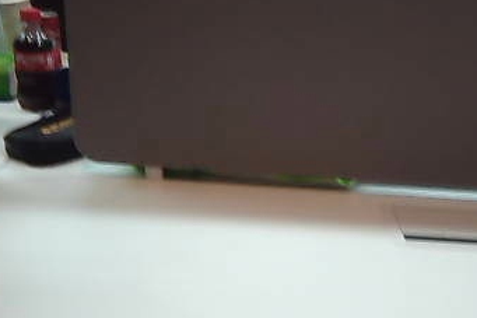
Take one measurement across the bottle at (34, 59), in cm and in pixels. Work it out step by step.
Real size ≈ 6.8 cm
Edges: (14, 59), (58, 59)
Size in the image = 58 - 14 = 44 px
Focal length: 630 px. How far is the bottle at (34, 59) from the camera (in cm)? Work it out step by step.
Depth = focal length × real size / size in the image = 630 × 6.8 / 44 = 97.4 cm
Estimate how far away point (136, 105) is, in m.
0.800
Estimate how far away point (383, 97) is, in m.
0.795
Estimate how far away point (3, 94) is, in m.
1.116
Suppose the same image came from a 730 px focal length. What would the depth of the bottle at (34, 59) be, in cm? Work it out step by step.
Depth = focal length × real size / size in the image = 730 × 6.8 / 44 = 112.8 cm
